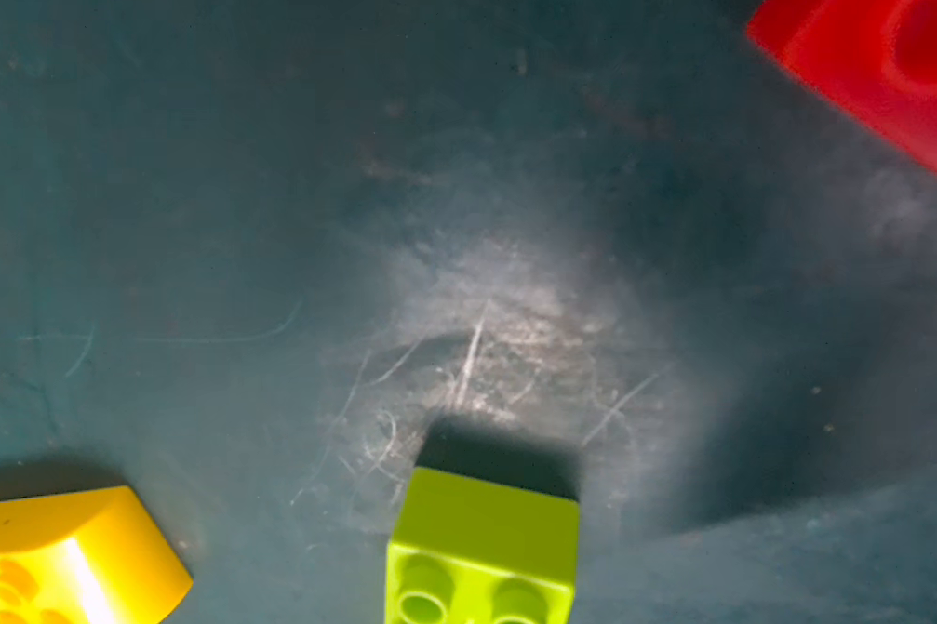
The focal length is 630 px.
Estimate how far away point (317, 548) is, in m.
0.14
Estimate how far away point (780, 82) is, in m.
0.07
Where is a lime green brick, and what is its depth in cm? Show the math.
Pixel: (483, 548)
Edge pixels: (387, 571), (568, 611)
Size in the image = √((568 - 387)² + (611 - 571)²) = 185 px
Actual size ≈ 3.0 cm
Distance from the camera = focal length · actual size / size in the image = 630 · 3.0 / 185 = 10.2 cm
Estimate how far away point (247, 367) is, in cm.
11.6
